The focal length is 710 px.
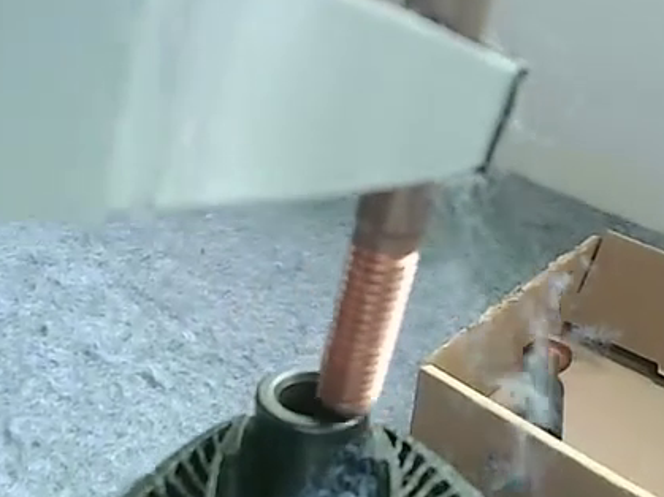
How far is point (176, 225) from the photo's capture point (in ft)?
1.430

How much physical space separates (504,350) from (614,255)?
79 millimetres

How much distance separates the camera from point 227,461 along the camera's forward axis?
0.353 feet

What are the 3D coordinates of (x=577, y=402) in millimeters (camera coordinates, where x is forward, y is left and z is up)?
(311, -109, -68)

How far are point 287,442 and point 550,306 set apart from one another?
0.826ft

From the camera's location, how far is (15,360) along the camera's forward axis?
31.9 cm

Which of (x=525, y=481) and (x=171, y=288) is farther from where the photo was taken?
(x=171, y=288)

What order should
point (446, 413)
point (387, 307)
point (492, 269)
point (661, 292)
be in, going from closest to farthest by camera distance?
point (387, 307) < point (446, 413) < point (661, 292) < point (492, 269)

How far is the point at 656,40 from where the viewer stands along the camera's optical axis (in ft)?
1.434

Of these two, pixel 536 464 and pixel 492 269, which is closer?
pixel 536 464

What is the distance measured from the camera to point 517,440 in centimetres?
22.8

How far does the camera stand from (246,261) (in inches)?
15.85

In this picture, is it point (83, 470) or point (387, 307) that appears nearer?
point (387, 307)

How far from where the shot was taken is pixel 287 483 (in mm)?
106

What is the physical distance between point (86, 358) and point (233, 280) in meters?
0.091

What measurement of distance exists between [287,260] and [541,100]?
0.735 ft

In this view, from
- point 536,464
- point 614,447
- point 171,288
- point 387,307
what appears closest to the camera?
point 387,307

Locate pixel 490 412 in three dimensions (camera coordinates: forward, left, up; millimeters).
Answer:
(232, -52, -54)

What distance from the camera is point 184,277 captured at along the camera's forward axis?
385mm

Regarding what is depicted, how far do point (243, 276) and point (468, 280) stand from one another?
4.91 inches

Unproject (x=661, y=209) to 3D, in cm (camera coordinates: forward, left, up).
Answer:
(46.4, -21.4, 2.5)

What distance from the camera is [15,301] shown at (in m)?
0.358

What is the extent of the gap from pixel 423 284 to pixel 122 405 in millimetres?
173
